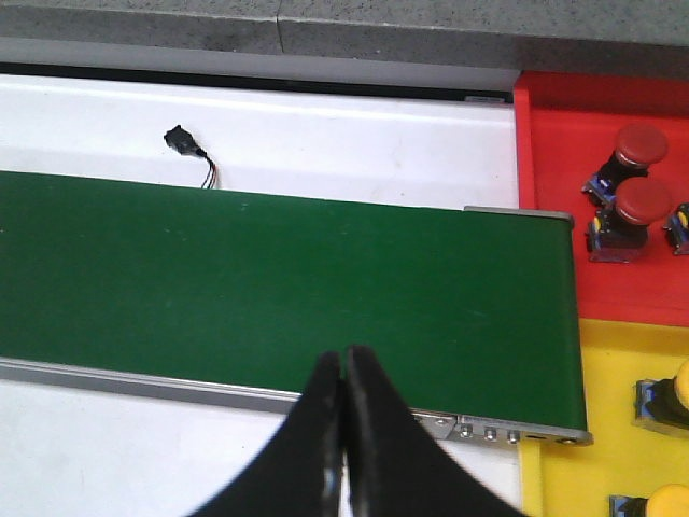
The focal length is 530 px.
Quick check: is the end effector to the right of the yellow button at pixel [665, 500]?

no

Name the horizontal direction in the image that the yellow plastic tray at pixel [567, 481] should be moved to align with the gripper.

left

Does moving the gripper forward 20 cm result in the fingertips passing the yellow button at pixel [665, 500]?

yes

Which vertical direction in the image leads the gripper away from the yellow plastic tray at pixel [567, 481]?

up

